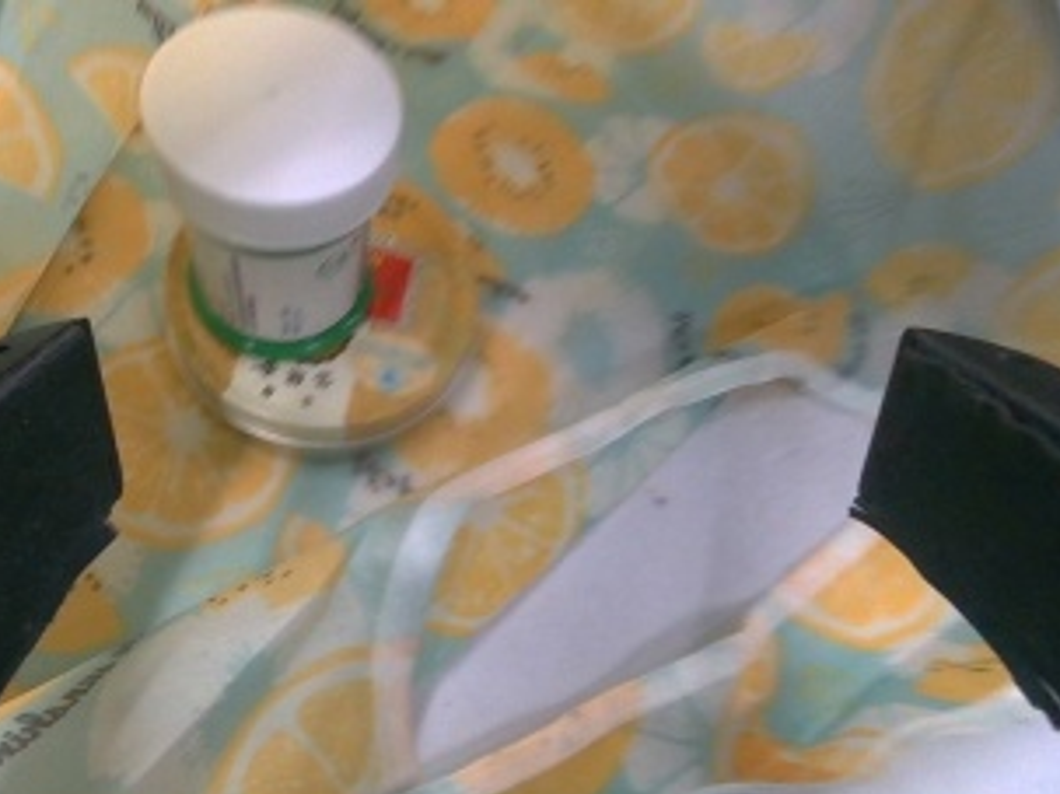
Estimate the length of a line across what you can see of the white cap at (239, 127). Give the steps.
Actual size ≈ 4.0 cm
Opposite edges: (145, 127), (400, 127)
Size in the image = 400 - 145 = 255 px
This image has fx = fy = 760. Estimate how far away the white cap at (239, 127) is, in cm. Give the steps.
Depth = focal length * actual size / size in the image = 760 * 4.0 / 255 = 11.9 cm
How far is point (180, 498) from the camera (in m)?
0.17
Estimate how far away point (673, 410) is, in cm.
19.6
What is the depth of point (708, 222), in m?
0.22
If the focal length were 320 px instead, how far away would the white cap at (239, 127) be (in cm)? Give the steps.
Depth = focal length * actual size / size in the image = 320 * 4.0 / 255 = 5.0 cm
